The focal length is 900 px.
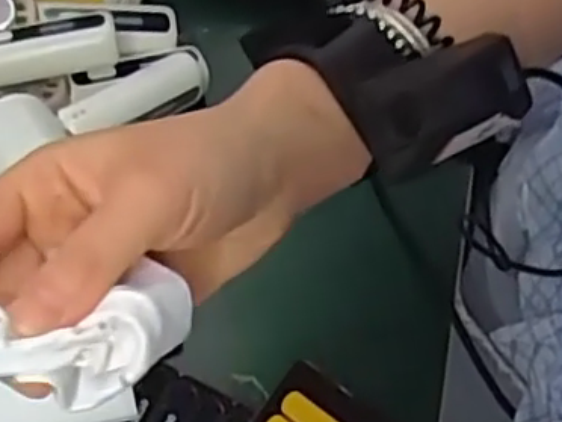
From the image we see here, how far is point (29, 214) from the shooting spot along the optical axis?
10.87 inches

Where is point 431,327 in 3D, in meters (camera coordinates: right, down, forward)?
(0.101, 0.080, 0.621)

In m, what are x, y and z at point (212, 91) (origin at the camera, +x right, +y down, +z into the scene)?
(-0.053, -0.089, 0.679)

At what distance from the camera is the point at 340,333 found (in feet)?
2.00

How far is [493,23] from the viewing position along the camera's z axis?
37.8 centimetres

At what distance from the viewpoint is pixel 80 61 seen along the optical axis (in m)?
0.59

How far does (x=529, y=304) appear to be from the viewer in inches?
20.57

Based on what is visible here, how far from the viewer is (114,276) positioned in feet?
0.83

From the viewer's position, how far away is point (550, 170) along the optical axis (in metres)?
0.51

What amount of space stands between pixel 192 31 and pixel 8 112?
0.586 feet

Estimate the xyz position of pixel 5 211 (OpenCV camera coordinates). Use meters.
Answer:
(-0.085, 0.000, 0.271)

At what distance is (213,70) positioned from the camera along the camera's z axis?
0.68 meters

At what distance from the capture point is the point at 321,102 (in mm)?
311
